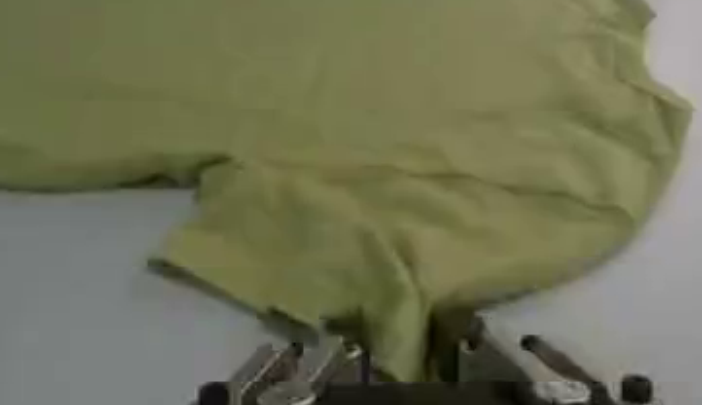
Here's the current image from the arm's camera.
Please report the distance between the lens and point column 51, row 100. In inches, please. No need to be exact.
15 in.

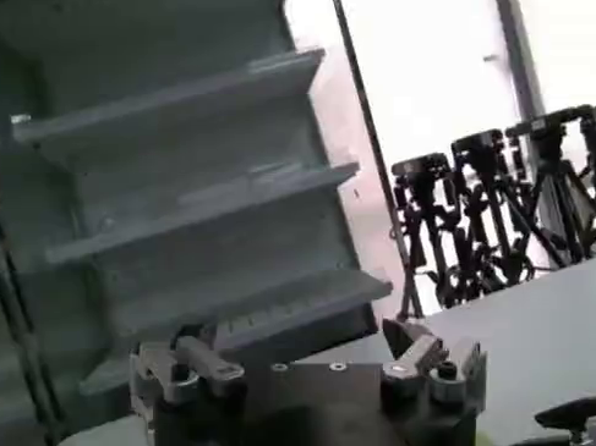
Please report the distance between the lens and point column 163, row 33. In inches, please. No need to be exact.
57 in.

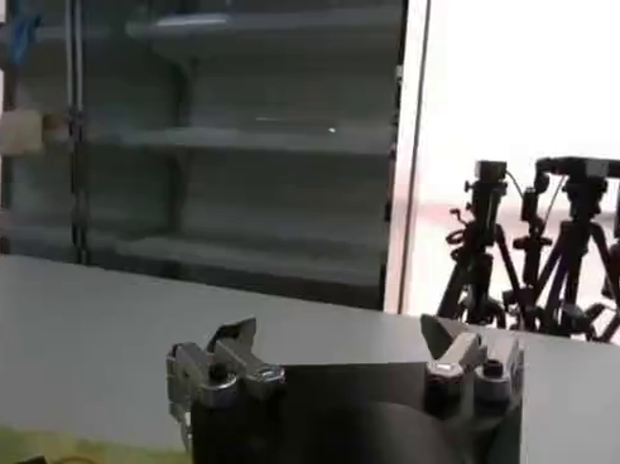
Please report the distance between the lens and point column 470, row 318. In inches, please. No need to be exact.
44 in.

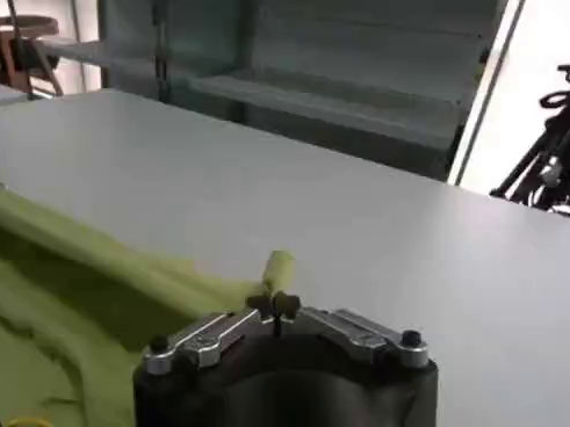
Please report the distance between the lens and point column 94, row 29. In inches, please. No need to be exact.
93 in.

